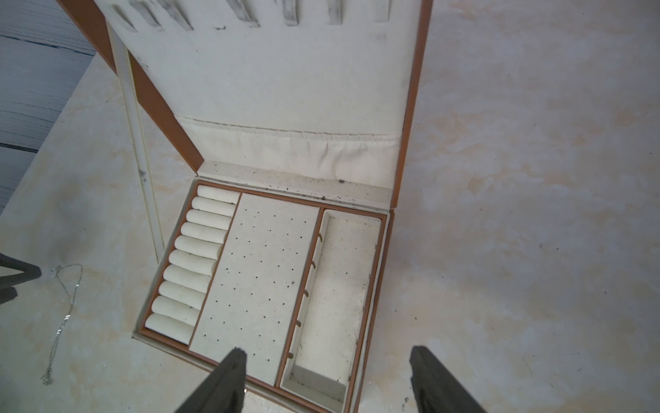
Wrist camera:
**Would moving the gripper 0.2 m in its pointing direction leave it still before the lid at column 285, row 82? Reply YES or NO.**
NO.

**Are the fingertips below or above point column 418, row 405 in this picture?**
Above.

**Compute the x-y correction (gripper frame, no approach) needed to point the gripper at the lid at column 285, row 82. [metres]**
Left: 0.031 m, up: 0.096 m.

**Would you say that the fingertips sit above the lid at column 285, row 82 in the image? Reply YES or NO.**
NO.

